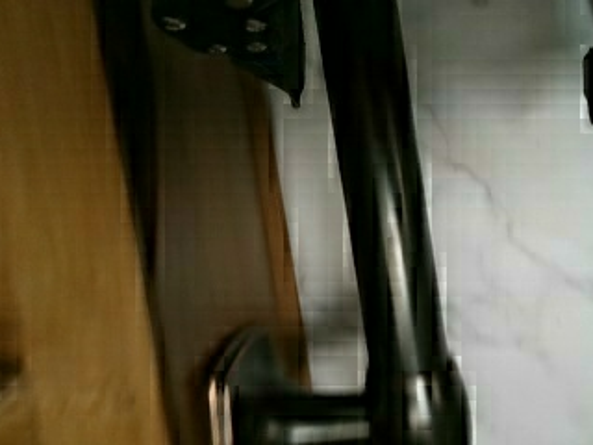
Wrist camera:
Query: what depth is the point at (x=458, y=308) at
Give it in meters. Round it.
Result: In this image, the depth of the point at (x=458, y=308) is roughly 0.22 m.
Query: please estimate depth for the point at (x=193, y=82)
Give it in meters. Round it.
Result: The distance from the camera to the point at (x=193, y=82) is 0.16 m.
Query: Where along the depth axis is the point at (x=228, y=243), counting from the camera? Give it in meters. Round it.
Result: Measured from the camera, the point at (x=228, y=243) is 0.17 m away.
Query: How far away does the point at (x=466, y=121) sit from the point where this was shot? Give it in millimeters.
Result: Seen from the camera, the point at (x=466, y=121) lies at a depth of 217 mm.
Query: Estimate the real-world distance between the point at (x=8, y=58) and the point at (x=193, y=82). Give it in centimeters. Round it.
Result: The Euclidean distance from the point at (x=8, y=58) to the point at (x=193, y=82) measures 5 cm.
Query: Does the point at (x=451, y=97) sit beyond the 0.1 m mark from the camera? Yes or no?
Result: yes
